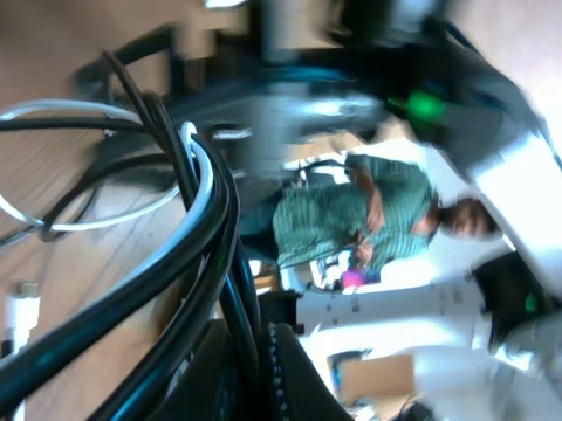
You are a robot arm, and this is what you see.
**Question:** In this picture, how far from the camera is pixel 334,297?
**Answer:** 44.8 centimetres

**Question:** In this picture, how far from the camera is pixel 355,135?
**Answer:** 25.6 centimetres

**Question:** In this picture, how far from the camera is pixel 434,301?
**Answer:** 41.8 centimetres

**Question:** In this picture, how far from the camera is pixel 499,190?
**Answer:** 27.8 centimetres

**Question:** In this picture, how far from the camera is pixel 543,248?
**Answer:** 32.4 centimetres

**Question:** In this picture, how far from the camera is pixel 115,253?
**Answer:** 39.0 centimetres

